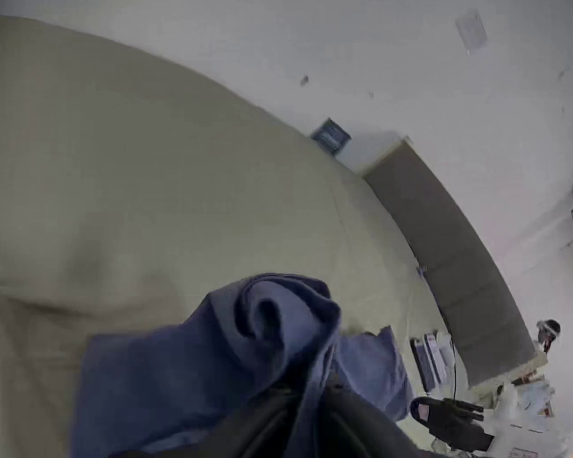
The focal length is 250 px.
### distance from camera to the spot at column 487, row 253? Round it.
70 cm

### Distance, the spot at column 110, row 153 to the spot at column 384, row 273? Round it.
66 cm

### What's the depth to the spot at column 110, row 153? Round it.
28 cm

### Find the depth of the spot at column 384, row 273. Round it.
63 cm

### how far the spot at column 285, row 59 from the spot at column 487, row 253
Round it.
102 cm

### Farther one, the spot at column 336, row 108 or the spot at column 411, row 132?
the spot at column 411, row 132

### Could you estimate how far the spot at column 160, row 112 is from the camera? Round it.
42 cm

